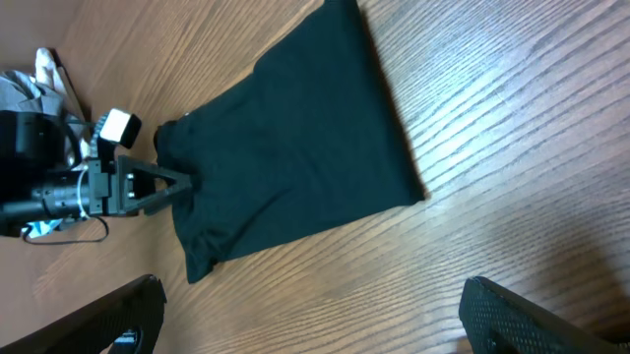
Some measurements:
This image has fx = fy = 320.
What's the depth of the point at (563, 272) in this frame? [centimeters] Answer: About 22.9 centimeters.
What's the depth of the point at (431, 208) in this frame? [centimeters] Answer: About 27.7 centimeters.
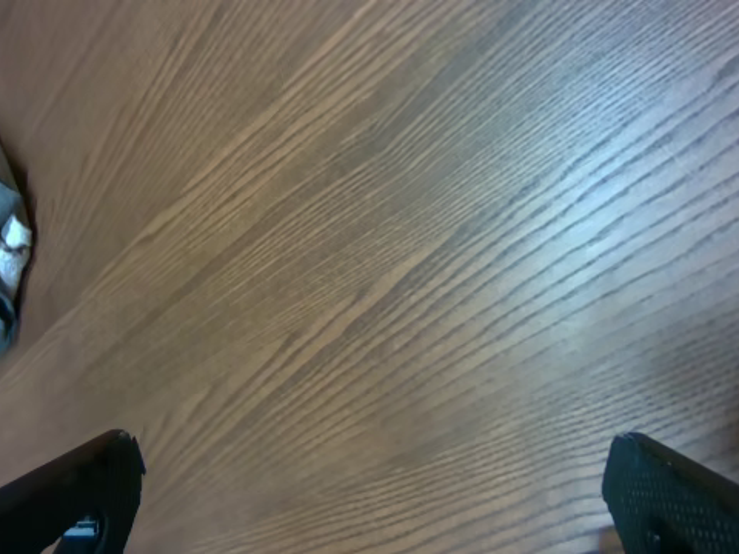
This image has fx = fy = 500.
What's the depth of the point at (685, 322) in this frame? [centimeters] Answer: About 24.3 centimeters.
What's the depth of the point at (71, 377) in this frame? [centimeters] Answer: About 57.3 centimeters.
